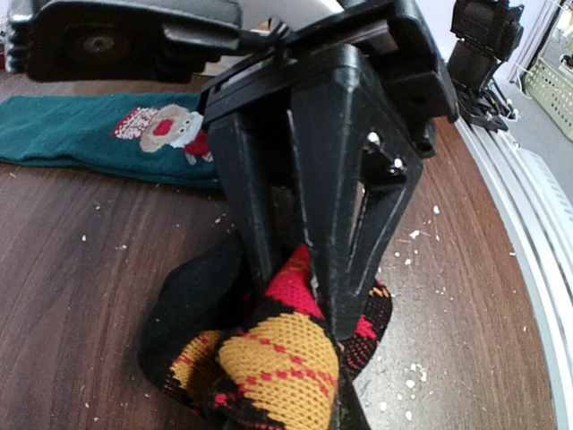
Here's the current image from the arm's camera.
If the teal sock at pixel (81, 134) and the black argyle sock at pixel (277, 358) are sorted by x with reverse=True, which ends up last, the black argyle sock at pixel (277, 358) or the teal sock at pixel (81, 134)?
the teal sock
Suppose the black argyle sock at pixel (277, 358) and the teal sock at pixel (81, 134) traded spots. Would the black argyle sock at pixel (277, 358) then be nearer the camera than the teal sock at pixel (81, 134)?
no
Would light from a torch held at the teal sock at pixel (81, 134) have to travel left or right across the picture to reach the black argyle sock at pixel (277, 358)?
right
